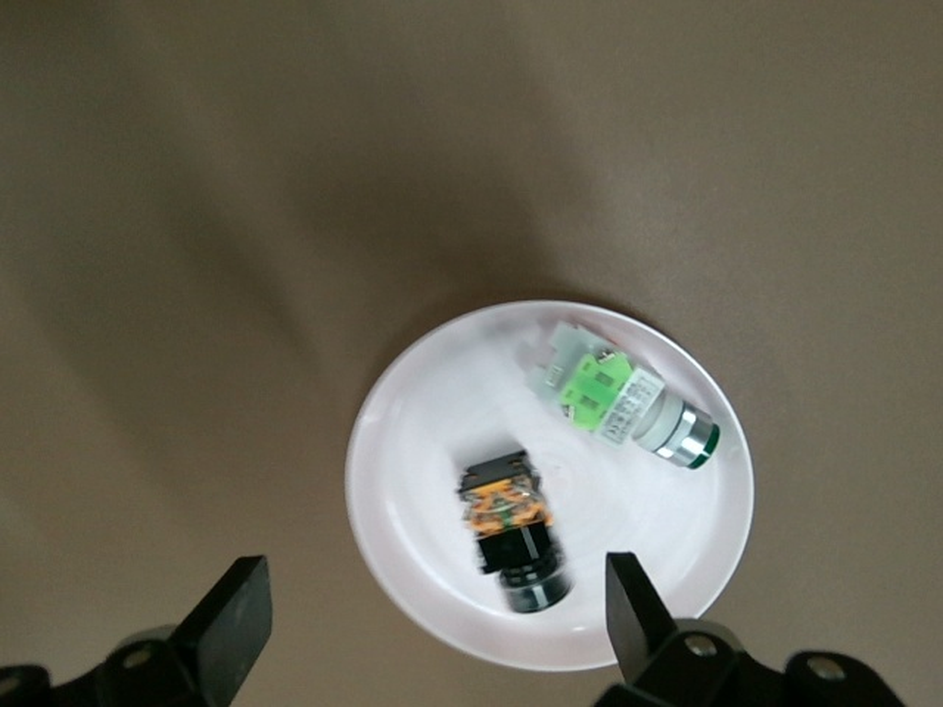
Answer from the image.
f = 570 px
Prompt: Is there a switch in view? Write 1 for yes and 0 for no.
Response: 1

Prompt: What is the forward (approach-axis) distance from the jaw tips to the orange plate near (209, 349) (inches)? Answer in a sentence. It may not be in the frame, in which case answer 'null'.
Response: null

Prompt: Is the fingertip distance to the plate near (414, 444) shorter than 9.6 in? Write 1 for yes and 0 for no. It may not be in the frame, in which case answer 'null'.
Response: 1

